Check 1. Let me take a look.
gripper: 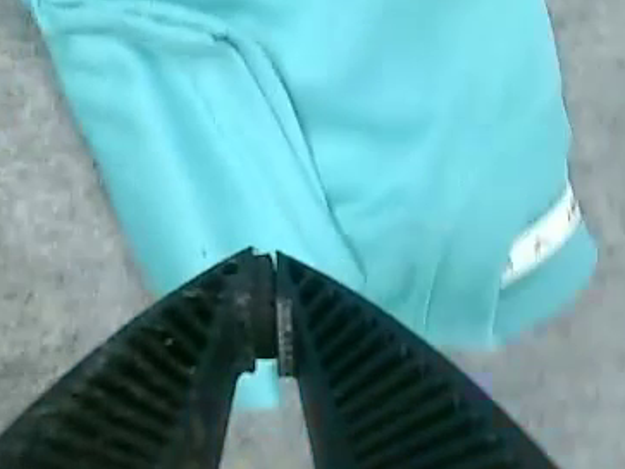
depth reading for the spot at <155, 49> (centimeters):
21
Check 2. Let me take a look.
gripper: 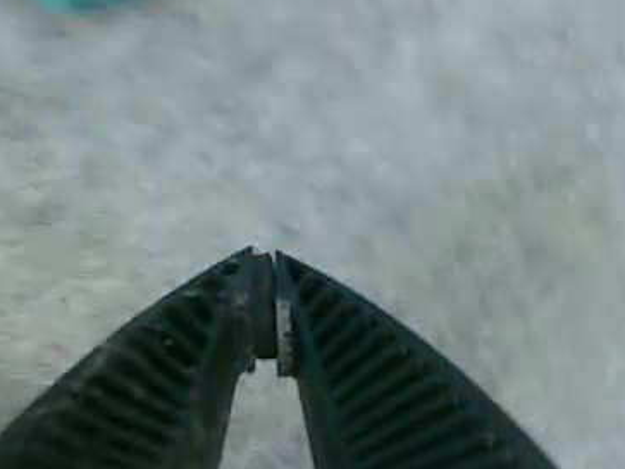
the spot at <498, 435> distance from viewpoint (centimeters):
9
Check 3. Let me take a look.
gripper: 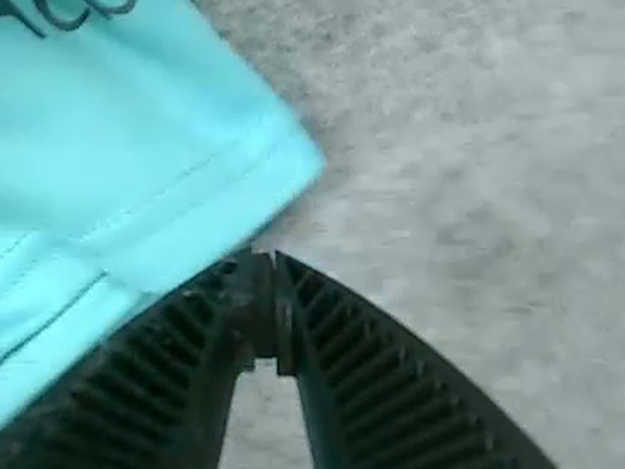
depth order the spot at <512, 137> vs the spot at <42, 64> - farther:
spot at <512, 137>
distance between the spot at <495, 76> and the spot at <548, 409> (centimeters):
10
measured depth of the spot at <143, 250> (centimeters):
19
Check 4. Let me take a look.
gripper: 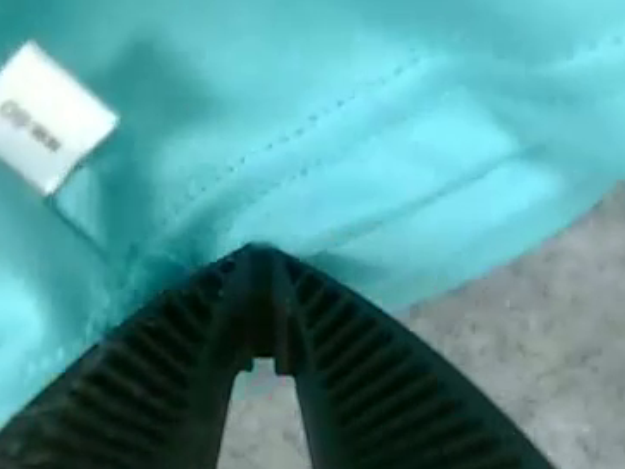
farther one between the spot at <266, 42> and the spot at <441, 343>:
spot at <441, 343>
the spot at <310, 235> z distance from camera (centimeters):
13
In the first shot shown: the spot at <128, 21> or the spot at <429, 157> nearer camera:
spot at <128, 21>
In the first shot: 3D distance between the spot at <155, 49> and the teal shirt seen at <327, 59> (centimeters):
5
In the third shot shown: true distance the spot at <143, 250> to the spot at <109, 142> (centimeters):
3
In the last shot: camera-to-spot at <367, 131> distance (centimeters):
12
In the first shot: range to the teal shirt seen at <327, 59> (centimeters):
23
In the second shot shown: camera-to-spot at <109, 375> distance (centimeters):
10
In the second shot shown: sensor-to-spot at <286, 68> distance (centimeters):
26
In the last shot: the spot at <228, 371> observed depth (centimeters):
12
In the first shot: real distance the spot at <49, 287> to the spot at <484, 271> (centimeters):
14
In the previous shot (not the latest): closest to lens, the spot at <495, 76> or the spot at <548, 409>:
spot at <495, 76>
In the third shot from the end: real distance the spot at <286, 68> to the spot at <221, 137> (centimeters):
3
